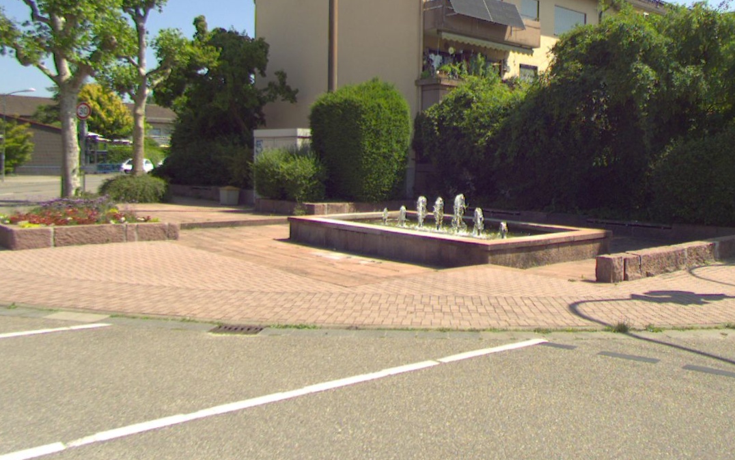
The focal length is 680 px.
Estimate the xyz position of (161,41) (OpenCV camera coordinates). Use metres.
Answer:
(-7.15, -6.36, 23.91)

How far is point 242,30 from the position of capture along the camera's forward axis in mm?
30248

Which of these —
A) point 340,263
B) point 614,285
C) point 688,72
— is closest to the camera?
point 614,285

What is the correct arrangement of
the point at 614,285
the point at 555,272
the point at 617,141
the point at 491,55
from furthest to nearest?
1. the point at 491,55
2. the point at 617,141
3. the point at 555,272
4. the point at 614,285

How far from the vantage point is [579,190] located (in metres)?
16.8

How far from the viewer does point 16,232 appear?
38.7 ft

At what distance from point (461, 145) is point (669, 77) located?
20.7 ft

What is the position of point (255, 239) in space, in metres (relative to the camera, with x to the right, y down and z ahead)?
(-2.42, 0.18, 15.11)

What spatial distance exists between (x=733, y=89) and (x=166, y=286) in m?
12.7

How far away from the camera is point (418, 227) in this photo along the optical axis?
1453cm

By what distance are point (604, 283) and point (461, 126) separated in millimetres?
11223

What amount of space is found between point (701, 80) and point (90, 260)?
12444 mm

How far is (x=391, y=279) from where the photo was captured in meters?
9.04

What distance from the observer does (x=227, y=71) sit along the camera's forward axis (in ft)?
88.6

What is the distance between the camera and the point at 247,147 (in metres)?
28.6

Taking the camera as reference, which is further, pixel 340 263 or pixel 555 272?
pixel 340 263

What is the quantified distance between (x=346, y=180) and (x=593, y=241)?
9.17 m

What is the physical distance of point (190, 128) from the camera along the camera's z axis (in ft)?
110

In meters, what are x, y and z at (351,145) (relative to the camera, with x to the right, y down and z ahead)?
(-0.43, -2.34, 19.62)

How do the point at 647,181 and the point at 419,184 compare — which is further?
the point at 419,184

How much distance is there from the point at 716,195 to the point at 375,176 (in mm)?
9443

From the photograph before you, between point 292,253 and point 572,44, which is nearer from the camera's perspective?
point 292,253

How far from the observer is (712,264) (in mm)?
10139
